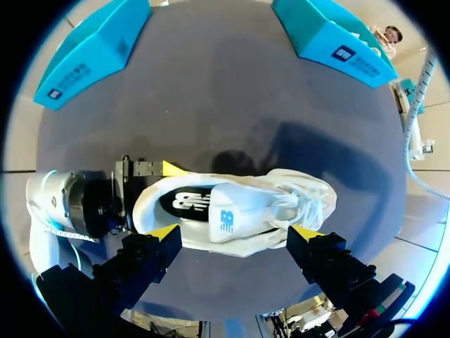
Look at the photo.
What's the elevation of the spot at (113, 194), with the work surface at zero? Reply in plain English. The spot at (113, 194) is 6.9cm above the work surface.
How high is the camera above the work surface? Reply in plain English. The camera is 23.5cm above the work surface.
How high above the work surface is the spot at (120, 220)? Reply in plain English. Relative to the work surface, the height of the spot at (120, 220) is 6.6cm.
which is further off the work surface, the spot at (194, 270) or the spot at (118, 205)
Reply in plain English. The one that's higher is the spot at (118, 205).
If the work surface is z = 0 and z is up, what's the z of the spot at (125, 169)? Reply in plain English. The spot at (125, 169) is 6.2cm above the work surface.
